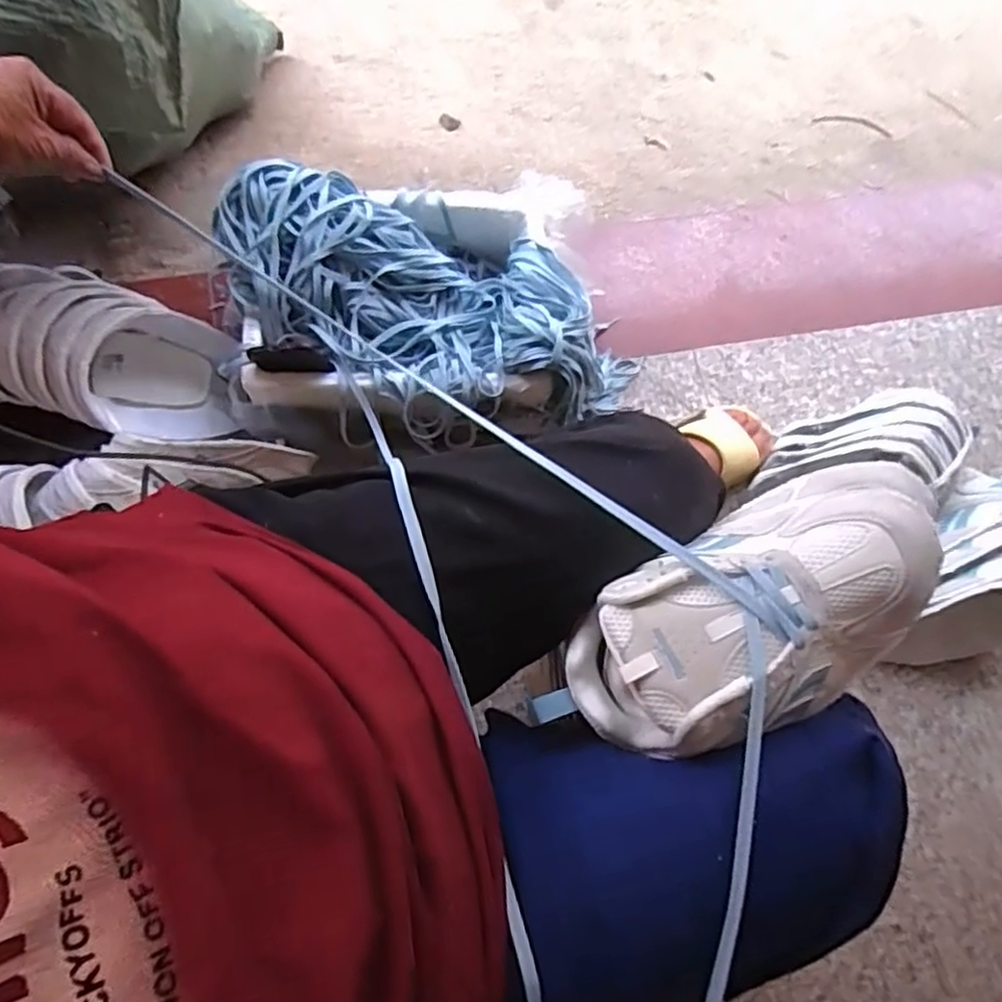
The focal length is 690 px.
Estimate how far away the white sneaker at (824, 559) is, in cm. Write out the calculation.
Edge pixels: (581, 714), (937, 502)
Real size across the view ≈ 25.1 cm
Size in pixels = √((937 − 581)² + (714 − 502)²) = 414 px
Depth = focal length × real size ÷ size in pixels = 690 × 25.1 ÷ 414 = 41.8 cm
